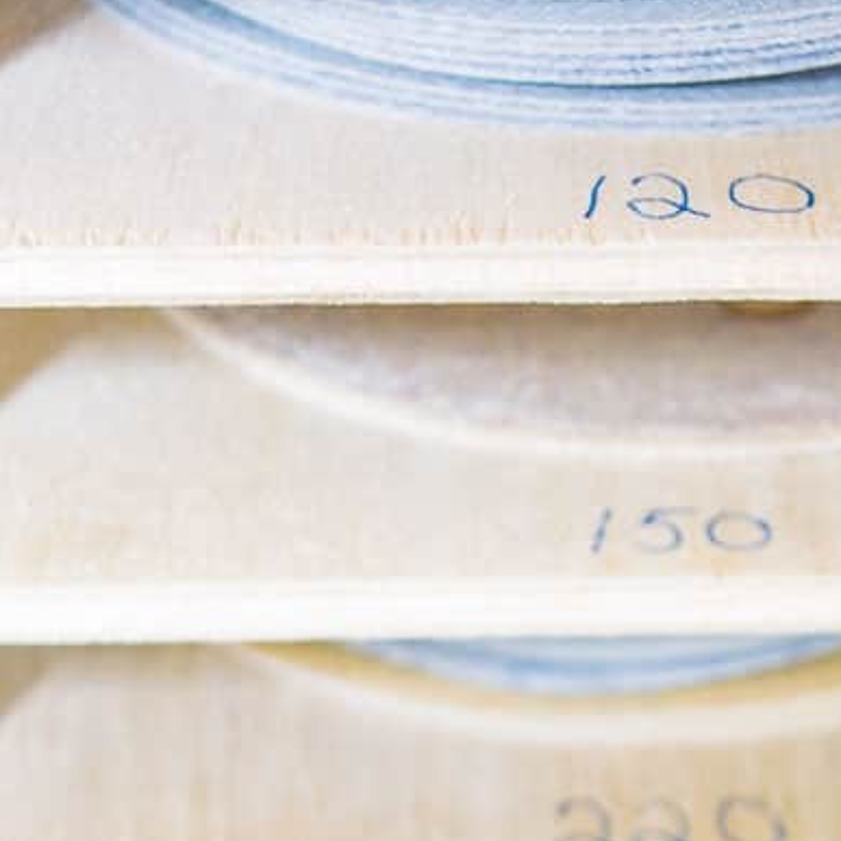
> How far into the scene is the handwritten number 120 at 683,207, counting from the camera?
That's 37.0 centimeters.
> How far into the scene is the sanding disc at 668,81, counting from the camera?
That's 38.6 centimeters.
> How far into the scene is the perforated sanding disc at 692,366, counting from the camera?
That's 43.0 centimeters.
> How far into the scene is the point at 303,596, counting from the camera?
That's 38.9 centimeters.
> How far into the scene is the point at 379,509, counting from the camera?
That's 40.3 centimeters.
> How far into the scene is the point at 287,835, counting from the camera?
That's 43.1 centimeters.
